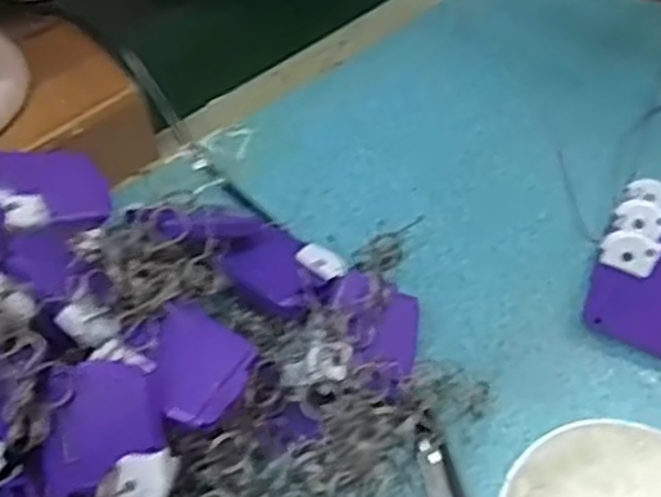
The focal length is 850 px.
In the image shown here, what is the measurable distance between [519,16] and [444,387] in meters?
0.311

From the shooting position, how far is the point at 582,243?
46.9 cm

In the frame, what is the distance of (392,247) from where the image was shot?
47.4cm

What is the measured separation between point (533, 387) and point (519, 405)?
0.013 meters

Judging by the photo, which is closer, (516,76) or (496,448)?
(496,448)

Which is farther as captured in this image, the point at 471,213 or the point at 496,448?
the point at 471,213

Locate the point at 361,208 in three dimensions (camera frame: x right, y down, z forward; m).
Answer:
(0.019, -0.024, 0.498)

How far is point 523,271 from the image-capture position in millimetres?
465

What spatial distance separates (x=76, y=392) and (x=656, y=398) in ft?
0.891

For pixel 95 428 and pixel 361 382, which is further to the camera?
pixel 361 382

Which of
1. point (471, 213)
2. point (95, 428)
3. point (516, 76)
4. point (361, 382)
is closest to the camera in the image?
point (95, 428)

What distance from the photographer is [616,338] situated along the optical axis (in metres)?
0.433

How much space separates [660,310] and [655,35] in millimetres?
236

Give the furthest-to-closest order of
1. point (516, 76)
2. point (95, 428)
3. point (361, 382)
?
point (516, 76) → point (361, 382) → point (95, 428)

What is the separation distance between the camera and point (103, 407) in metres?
0.361

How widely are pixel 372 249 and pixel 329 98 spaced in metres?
0.134

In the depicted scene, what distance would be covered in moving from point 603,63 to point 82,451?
40.4cm

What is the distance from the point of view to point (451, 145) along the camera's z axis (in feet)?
1.737

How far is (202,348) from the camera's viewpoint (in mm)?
382

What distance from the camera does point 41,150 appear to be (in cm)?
46.0

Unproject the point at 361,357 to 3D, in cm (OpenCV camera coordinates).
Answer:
(1.6, 5.3, 41.6)

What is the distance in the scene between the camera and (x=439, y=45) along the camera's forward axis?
0.593 metres

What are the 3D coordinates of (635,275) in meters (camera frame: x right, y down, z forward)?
(0.155, 0.013, 0.423)
